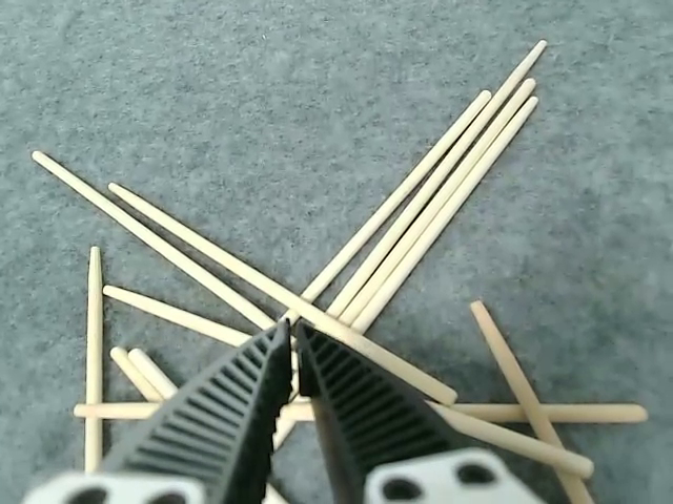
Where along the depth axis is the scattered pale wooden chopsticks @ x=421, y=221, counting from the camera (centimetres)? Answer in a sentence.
In camera coordinates, the scattered pale wooden chopsticks @ x=421, y=221 has a depth of 18.0 centimetres.
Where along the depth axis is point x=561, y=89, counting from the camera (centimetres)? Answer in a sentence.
In camera coordinates, point x=561, y=89 has a depth of 20.5 centimetres.
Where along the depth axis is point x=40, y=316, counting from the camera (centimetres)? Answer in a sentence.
In camera coordinates, point x=40, y=316 has a depth of 18.6 centimetres.
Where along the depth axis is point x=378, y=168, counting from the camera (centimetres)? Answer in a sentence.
In camera coordinates, point x=378, y=168 has a depth of 19.8 centimetres.
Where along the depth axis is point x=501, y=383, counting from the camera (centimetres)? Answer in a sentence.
In camera coordinates, point x=501, y=383 has a depth of 15.8 centimetres.
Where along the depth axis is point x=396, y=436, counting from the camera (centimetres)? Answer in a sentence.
In camera coordinates, point x=396, y=436 has a depth of 8.7 centimetres.
